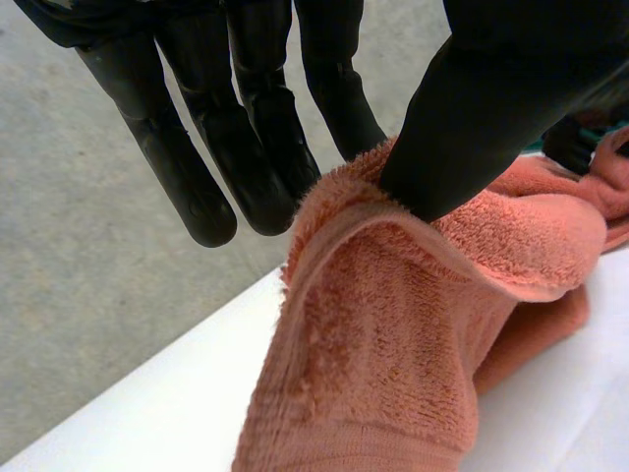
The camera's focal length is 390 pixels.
Let me know the depth of the point at (188,367).
521 millimetres
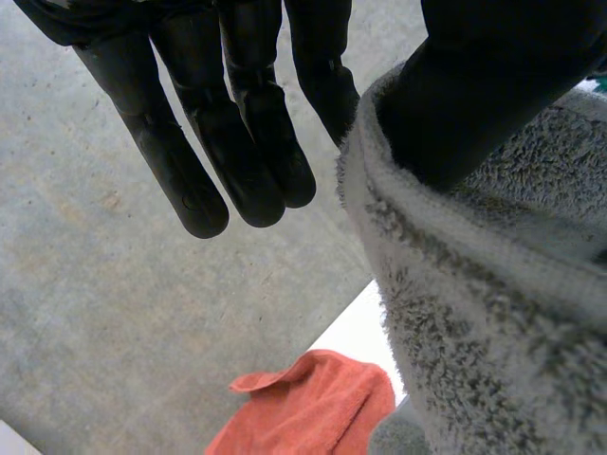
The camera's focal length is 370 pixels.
Let me know the depth of the point at (83,421).
567 millimetres
